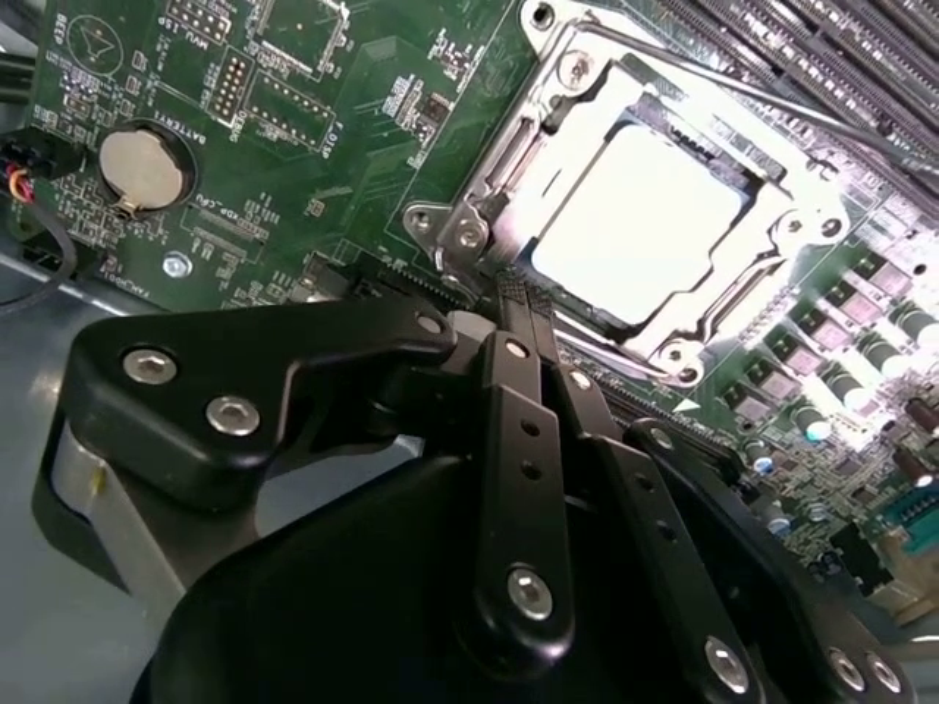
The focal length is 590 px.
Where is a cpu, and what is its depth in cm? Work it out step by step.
Pixel: (646, 220)
Opposite edges: (590, 302), (692, 157)
Span in pixels = √((692 - 590)² + (302 - 157)²) = 177 px
True span ≈ 4.3 cm
Distance from the camera = focal length · true span / span in pixels = 590 · 4.3 / 177 = 14.3 cm
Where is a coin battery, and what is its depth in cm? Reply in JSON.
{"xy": [141, 165], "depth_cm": 14.1}
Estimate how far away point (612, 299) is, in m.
0.16
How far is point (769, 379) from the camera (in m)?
0.17
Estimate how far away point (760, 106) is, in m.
0.14
